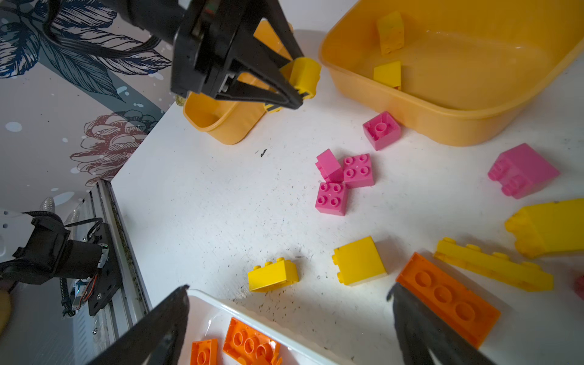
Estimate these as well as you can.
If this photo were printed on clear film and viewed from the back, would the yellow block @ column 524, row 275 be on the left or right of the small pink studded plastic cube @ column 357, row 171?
left
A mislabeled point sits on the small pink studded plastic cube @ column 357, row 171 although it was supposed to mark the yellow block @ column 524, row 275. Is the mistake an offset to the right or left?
left
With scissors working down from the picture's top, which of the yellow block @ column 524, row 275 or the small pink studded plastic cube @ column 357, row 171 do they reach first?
the small pink studded plastic cube
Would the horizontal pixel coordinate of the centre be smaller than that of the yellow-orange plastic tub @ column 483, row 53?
yes
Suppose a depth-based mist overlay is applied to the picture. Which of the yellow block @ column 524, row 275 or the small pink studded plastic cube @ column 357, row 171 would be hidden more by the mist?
the small pink studded plastic cube
